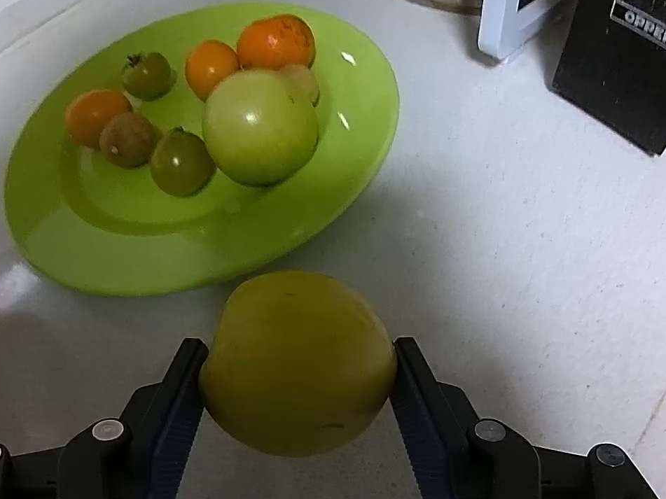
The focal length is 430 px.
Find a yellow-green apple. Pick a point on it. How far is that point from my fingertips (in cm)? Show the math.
Where the fingertips would meet: at (302, 348), depth ≈ 12.9 cm
Yellow-green apple: at (296, 362), depth ≈ 8.8 cm
Forward = object depth - fingertip depth = 8.8 - 12.9 = -4.1 cm
Right of the fingertips ≈ -0.1 cm
Down from the fingertips ≈ -0.8 cm
Straight-line distance = sqrt(forward^2 + right^2 + down^2) = sqrt((-4.1)^2 + (-0.1)^2 + (-0.8)^2) = 4.2 cm
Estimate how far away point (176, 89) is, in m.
0.245
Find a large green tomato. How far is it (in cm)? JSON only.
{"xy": [261, 128], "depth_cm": 16.4}
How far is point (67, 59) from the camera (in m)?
0.309
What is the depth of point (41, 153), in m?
0.215
